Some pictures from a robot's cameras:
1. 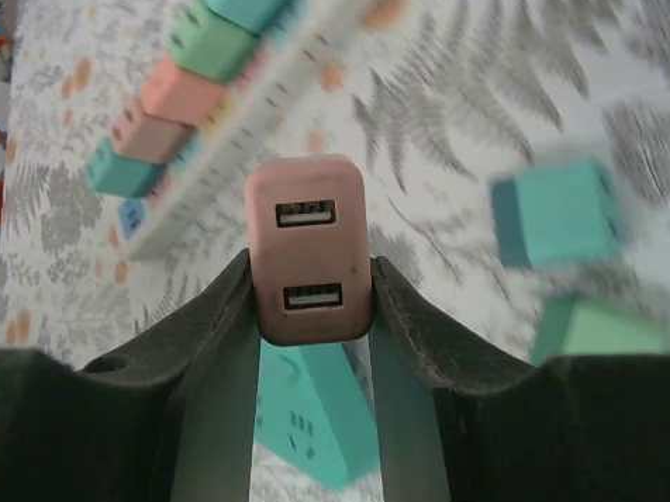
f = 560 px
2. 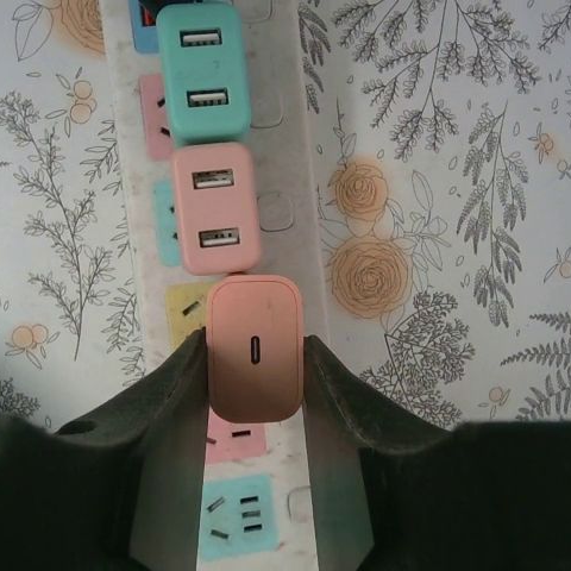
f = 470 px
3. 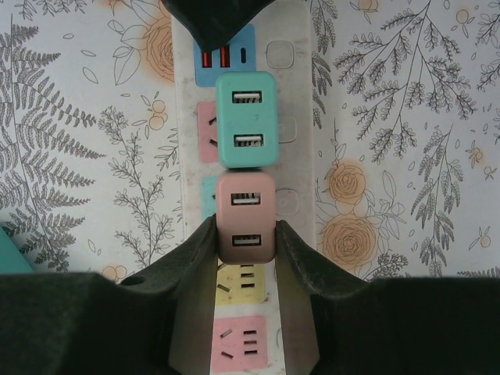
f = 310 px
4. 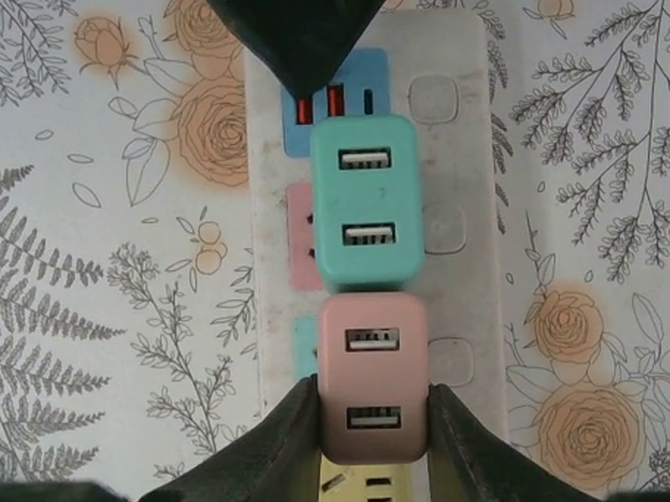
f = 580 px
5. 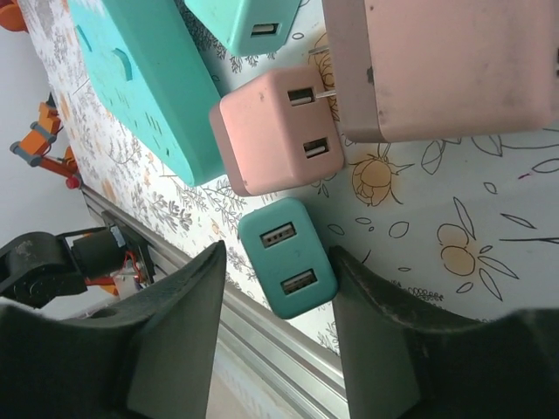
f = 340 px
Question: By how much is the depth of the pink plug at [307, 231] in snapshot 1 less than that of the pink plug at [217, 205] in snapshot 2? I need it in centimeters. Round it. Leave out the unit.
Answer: 3

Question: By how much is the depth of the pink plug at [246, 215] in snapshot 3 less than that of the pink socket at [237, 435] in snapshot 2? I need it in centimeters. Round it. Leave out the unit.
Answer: 6

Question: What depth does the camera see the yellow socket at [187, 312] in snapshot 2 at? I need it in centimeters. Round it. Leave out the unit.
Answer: 19

